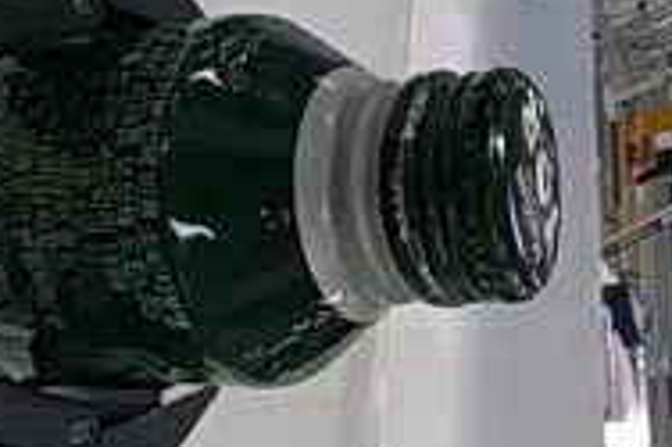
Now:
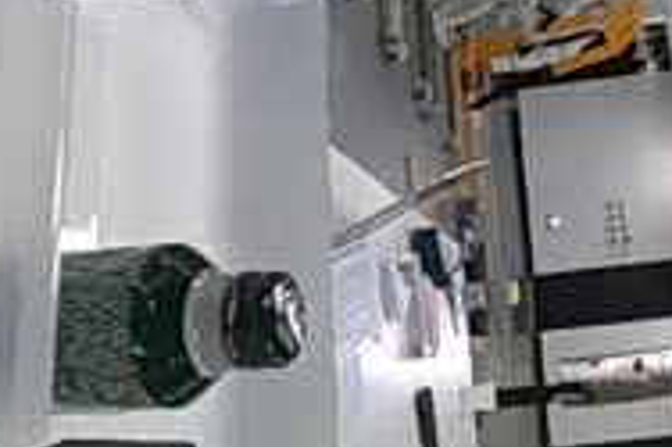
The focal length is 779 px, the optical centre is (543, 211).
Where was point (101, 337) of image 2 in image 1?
moved
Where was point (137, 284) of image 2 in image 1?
moved
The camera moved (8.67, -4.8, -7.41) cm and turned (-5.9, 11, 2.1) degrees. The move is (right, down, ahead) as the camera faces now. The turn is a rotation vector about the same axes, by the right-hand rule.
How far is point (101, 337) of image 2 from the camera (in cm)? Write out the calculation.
Same point in image 1: it moved, so can't triangulate
Depth: about 24.9 cm
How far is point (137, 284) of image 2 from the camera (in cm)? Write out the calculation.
Same point in image 1: it moved, so can't triangulate
Depth: about 25.2 cm
